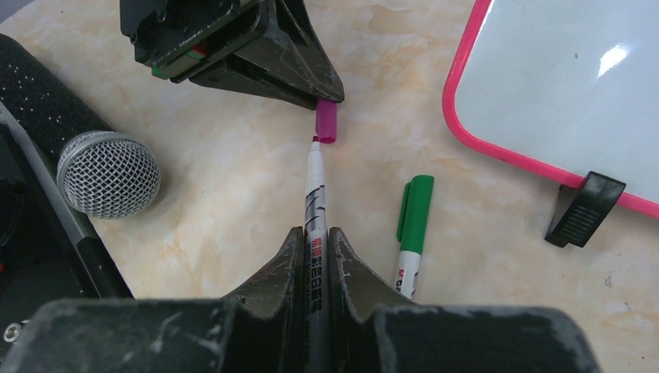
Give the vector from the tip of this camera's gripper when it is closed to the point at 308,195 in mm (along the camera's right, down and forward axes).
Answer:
(-6, -18, 2)

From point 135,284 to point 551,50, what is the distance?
0.789 ft

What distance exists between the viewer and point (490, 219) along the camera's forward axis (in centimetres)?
17.1

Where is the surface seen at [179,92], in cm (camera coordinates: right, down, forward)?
(-11.4, -7.3, 25.2)

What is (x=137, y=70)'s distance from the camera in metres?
0.272

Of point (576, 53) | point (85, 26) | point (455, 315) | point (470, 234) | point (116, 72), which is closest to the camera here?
point (455, 315)

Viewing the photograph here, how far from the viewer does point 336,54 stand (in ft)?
0.779

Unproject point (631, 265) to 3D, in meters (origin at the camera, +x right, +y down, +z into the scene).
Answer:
(0.137, 0.035, 0.150)

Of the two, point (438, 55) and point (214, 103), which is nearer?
point (438, 55)

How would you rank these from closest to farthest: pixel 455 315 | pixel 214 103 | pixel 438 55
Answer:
pixel 455 315, pixel 438 55, pixel 214 103

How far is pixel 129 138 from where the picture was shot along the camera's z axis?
0.644ft

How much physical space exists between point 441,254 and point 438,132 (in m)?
0.072

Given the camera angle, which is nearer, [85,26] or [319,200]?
[319,200]

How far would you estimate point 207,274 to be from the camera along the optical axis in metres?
0.188

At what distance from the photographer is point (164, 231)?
0.204 meters

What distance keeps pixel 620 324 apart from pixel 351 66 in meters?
0.200

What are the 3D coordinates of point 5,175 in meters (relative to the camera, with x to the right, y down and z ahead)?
(-0.229, -0.010, 0.234)

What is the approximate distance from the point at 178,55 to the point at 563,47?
6.20 inches

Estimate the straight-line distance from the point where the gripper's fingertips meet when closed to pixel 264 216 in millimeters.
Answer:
58

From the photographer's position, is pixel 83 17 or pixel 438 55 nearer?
pixel 438 55

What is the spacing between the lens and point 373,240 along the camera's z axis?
178 millimetres

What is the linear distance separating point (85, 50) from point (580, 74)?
367 millimetres

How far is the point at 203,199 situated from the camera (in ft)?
0.685

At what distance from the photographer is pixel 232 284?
183 millimetres

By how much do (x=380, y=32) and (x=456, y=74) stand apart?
0.101 m

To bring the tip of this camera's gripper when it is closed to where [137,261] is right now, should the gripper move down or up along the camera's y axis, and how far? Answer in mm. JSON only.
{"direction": "down", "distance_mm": 23}

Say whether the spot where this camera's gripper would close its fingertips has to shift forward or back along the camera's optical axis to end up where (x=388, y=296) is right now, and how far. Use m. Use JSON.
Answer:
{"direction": "back", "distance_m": 0.073}
